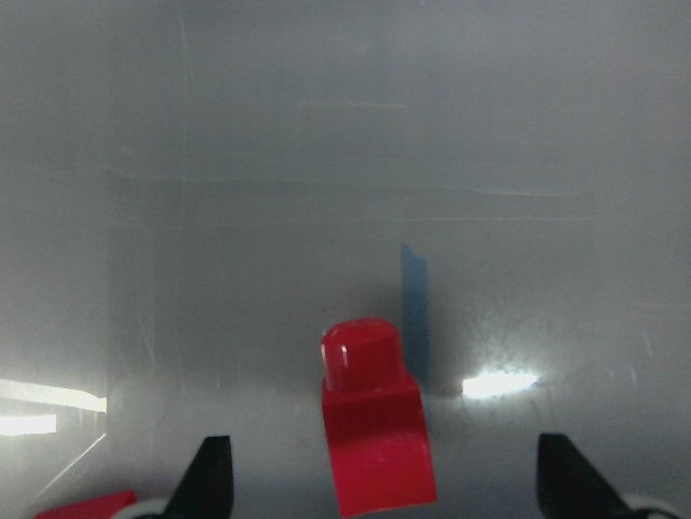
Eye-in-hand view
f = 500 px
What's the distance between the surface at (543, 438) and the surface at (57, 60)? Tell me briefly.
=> approx 0.204 m
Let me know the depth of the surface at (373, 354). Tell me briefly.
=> Around 0.158 m.
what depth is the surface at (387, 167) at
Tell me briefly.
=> Its depth is about 0.186 m.
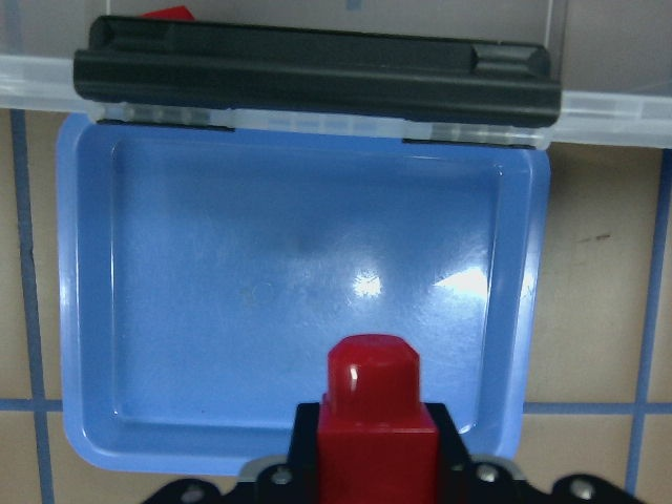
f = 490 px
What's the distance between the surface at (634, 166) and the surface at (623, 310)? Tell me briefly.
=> approx 0.110 m
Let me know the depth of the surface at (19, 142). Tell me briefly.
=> Around 0.344 m.
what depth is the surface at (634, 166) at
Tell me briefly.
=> Its depth is about 0.361 m.
